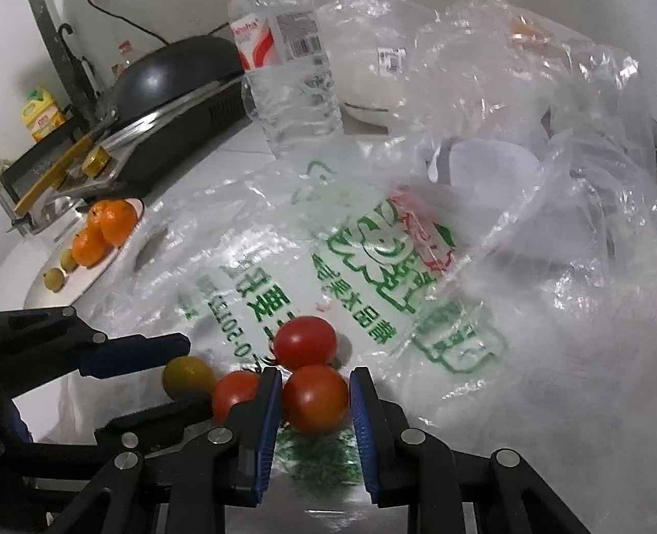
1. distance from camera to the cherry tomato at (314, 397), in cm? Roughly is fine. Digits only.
11
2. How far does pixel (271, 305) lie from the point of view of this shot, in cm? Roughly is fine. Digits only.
18
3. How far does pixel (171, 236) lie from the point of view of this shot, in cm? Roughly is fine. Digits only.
20
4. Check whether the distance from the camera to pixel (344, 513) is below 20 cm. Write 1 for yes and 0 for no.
1
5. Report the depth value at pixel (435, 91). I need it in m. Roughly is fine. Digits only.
0.14
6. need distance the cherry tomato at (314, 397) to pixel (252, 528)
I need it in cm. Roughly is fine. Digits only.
6
